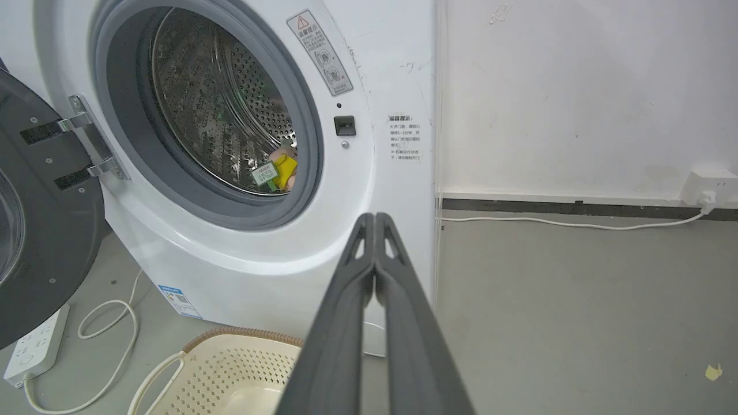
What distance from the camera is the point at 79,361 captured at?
0.643 metres

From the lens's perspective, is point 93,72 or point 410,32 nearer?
point 410,32

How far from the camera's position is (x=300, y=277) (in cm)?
45.4

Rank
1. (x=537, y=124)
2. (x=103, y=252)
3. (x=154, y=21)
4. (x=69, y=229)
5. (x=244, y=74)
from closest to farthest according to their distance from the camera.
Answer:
(x=154, y=21)
(x=69, y=229)
(x=244, y=74)
(x=537, y=124)
(x=103, y=252)

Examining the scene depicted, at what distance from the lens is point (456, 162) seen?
0.848 m

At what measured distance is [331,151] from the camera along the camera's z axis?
33.3cm

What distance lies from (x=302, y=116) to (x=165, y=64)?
0.306m

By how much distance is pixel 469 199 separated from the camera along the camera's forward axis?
893 mm

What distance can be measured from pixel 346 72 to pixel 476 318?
0.571 m

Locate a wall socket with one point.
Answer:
(712,187)

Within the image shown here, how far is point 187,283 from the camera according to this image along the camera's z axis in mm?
575

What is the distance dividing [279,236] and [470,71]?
616 mm

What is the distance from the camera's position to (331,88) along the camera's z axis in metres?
0.291

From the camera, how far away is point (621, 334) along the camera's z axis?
0.535 meters

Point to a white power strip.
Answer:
(34,346)

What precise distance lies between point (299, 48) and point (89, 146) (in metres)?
0.401

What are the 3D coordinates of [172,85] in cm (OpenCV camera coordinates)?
(-32.7, -20.0, 46.8)

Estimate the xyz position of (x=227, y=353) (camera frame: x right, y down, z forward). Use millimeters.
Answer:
(-256, 276, 511)

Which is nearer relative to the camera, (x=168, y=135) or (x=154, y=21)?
(x=154, y=21)
